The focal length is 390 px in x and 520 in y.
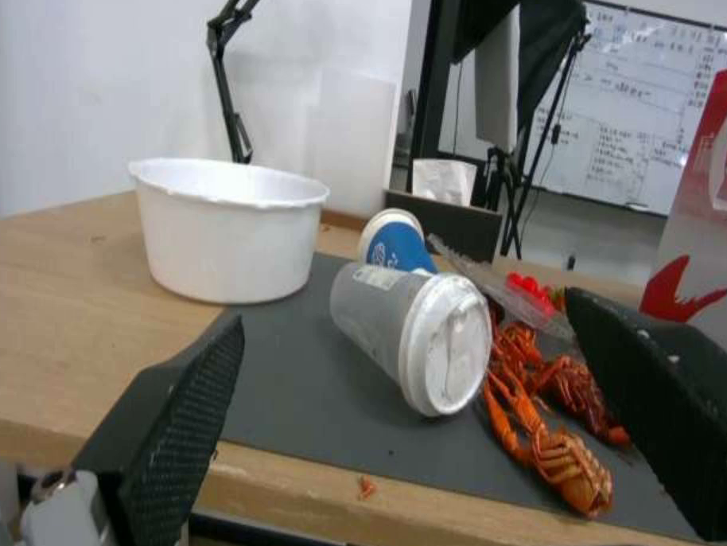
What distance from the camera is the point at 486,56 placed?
1449 mm

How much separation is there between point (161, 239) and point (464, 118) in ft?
8.26

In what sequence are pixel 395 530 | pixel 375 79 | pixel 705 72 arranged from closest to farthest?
pixel 395 530 < pixel 375 79 < pixel 705 72

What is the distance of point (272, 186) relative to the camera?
0.58 metres

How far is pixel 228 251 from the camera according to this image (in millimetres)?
396

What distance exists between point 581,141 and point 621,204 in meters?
0.43

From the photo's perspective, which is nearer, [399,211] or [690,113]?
[399,211]

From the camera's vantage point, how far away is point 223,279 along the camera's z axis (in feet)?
1.34

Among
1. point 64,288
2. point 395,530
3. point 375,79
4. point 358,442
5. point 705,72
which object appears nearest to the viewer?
point 395,530

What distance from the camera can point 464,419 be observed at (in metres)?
0.31

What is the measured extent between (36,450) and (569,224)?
3.07m

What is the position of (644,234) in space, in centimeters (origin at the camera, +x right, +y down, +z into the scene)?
(203.3, -20.9, 273.2)

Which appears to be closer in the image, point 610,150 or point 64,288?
point 64,288

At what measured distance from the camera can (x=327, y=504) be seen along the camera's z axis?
0.764 feet

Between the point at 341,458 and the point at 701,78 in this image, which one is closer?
the point at 341,458

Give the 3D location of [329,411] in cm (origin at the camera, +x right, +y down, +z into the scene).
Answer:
(-2.6, 8.1, 29.9)

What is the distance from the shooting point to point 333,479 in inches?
9.67

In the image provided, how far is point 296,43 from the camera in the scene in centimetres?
81.3

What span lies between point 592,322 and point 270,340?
0.32 metres

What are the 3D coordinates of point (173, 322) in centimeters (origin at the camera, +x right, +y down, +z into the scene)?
(-18.7, 3.7, 37.8)

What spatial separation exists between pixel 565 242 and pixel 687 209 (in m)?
2.48

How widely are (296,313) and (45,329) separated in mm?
224

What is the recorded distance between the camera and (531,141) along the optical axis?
248.0 centimetres
